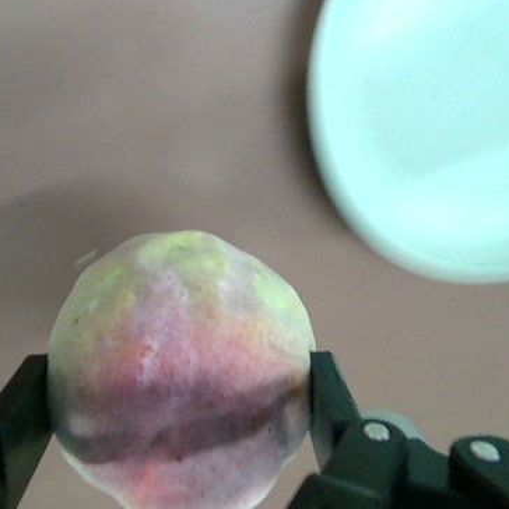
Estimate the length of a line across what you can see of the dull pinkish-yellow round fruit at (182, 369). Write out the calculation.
Physical size ≈ 6.5 cm
Edges: (49, 369), (308, 369)
Apparent size = 308 − 49 = 259 px
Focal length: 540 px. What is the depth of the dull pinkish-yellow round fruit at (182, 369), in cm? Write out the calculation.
Distance from the camera = focal length × physical size / apparent size = 540 × 6.5 / 259 = 13.6 cm
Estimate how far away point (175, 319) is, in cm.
12.7
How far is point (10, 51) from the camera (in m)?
0.237
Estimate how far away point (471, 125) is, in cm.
28.0
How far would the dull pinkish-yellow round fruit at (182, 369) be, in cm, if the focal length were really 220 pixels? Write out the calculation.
Distance from the camera = focal length × physical size / apparent size = 220 × 6.5 / 259 = 5.5 cm
